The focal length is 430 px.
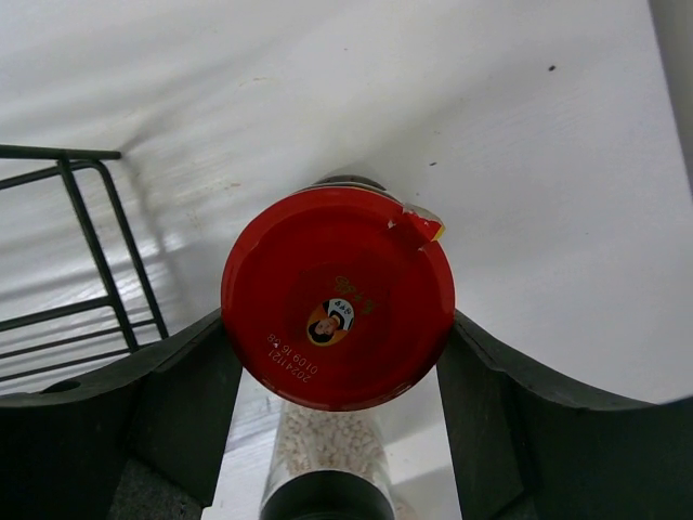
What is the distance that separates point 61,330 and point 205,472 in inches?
8.01

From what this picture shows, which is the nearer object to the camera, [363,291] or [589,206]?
[363,291]

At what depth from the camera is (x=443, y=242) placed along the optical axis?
0.830 ft

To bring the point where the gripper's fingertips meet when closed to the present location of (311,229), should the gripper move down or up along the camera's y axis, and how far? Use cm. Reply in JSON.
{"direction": "up", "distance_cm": 2.7}

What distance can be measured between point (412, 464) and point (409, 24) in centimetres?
27.1

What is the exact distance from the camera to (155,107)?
9.09 inches

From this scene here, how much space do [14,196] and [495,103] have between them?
0.906 feet

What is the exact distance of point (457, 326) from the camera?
0.117 meters

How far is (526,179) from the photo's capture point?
0.810ft

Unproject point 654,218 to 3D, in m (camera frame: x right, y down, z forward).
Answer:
(0.181, -0.023, 0.255)

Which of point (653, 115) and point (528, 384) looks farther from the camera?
point (653, 115)

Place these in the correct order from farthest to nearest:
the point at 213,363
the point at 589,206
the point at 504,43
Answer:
the point at 589,206
the point at 504,43
the point at 213,363

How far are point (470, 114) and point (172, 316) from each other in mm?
211

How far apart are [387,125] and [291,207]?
0.140m

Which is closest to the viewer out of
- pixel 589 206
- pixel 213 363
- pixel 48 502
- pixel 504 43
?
pixel 48 502

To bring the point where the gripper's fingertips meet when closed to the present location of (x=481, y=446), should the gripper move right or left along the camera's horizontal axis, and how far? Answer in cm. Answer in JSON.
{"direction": "right", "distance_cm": 3.3}

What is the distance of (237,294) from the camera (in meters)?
0.119

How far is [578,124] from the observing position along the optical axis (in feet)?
0.791

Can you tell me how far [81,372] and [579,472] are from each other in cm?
28.9

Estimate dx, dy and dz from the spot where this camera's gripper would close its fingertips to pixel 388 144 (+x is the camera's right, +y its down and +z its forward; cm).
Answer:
(2.4, -8.2, 9.1)

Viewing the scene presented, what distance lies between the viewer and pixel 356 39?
8.95 inches

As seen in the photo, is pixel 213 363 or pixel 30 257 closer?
pixel 213 363

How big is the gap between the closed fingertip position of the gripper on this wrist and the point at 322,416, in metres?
0.106

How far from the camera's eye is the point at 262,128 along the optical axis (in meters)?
0.235

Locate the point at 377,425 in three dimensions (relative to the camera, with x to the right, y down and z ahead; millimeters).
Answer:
(14, 108, 273)

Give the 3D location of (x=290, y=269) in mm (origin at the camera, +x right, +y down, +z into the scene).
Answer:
(-18, 3, 118)

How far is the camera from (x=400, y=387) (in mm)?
125
